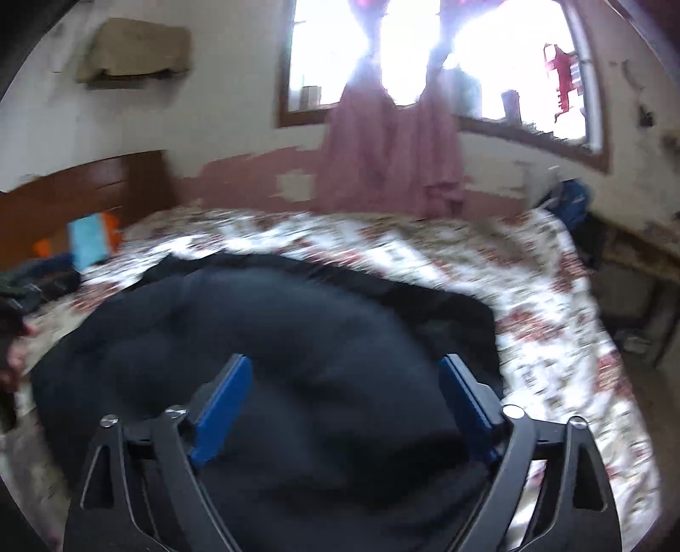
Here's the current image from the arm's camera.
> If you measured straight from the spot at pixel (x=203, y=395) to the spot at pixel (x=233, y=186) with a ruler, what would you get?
1.517 m
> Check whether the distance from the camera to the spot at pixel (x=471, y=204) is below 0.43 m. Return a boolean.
False
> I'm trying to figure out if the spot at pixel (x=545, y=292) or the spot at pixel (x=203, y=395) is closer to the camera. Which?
The spot at pixel (x=203, y=395)
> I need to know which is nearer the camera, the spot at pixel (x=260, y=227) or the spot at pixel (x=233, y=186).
The spot at pixel (x=260, y=227)
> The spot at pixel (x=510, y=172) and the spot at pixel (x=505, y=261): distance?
0.510 m
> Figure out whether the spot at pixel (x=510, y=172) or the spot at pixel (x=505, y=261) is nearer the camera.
The spot at pixel (x=505, y=261)
